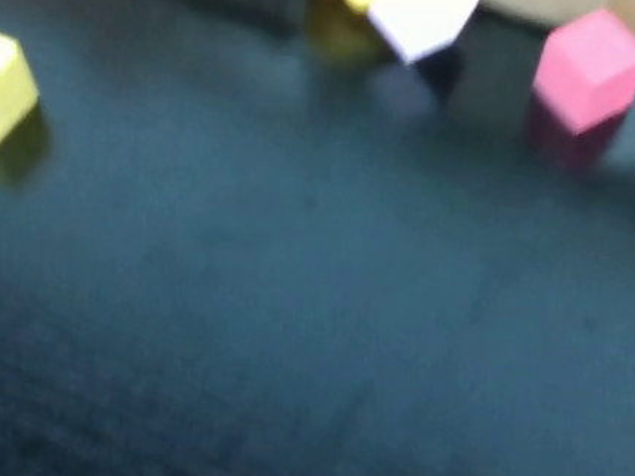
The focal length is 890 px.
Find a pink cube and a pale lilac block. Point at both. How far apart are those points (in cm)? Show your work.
Pink cube: at (591, 65), depth ≈ 42.6 cm
Pale lilac block: at (423, 0), depth ≈ 46.4 cm
Gap across the image ≈ 8.8 cm
Depth gap = 46.4 − 42.6 = 3.8 cm
Distance = √(gap across the image² + depth gap²) = √(8.8² + 3.8²) = 9.6 cm
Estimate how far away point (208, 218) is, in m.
0.40
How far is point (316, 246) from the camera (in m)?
0.40
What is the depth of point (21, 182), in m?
0.41
